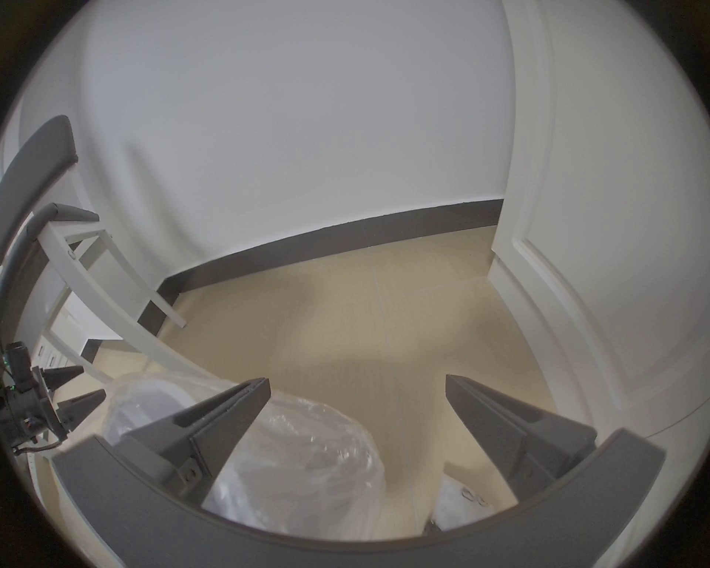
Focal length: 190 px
Checking the spot at pixel x=433, y=244 against the spot at pixel x=426, y=289, the farther from the camera turns out to be the spot at pixel x=433, y=244.
Relative to the camera, the spot at pixel x=379, y=320 sits at a depth of 0.39 metres.
Judging by eye, the spot at pixel x=284, y=182 is 0.42 metres from the camera.
